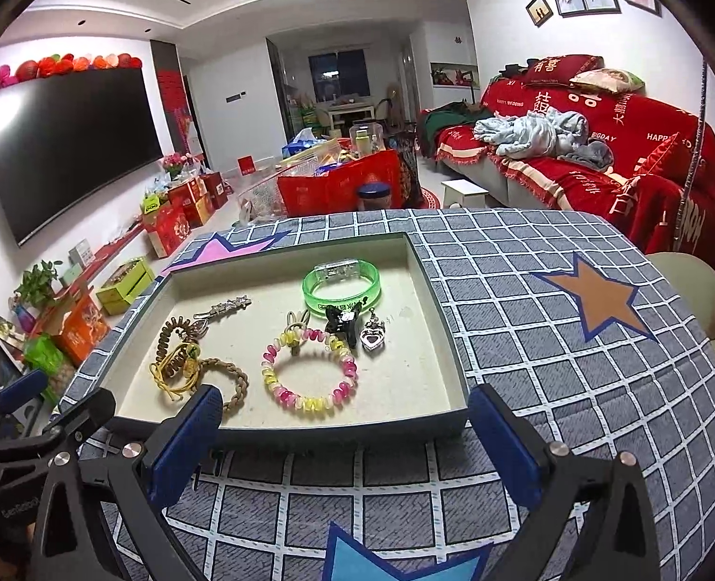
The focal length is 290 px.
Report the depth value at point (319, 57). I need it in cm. ~431 centimeters
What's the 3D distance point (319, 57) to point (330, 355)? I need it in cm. ~620 centimeters
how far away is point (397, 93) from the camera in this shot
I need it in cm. ~484 centimeters
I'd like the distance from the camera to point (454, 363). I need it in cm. ~17 centimeters
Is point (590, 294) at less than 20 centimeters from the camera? No
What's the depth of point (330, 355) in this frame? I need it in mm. ~221 millimeters
